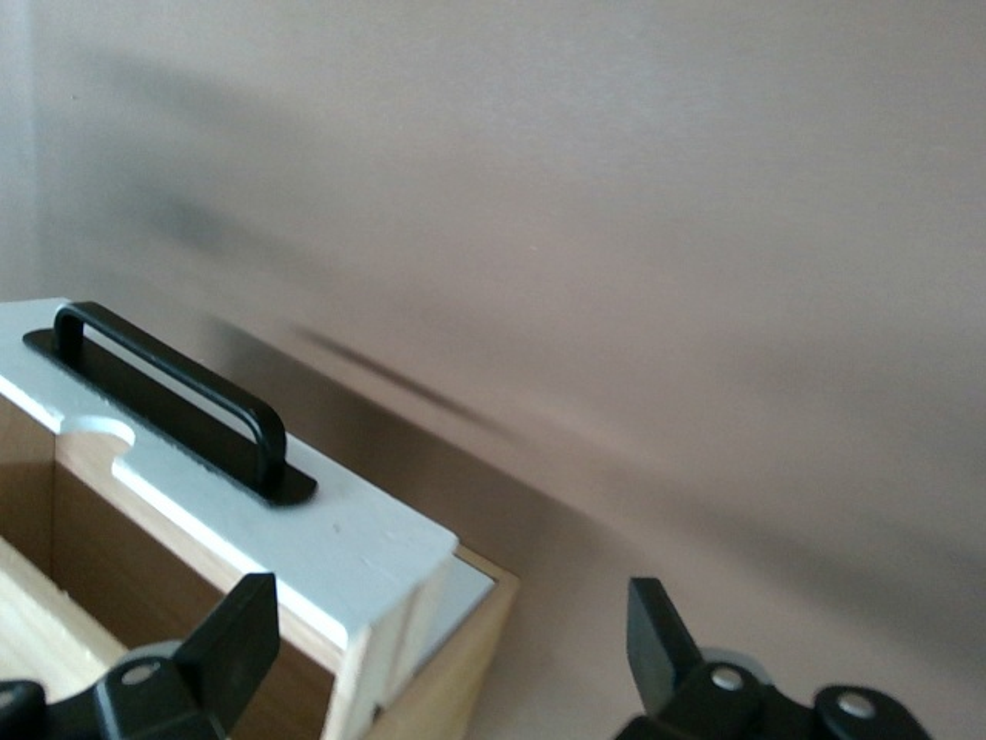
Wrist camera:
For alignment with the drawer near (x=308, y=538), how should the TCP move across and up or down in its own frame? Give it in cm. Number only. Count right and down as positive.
-6.9, 2.2
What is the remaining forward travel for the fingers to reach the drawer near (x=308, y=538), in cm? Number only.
9.0
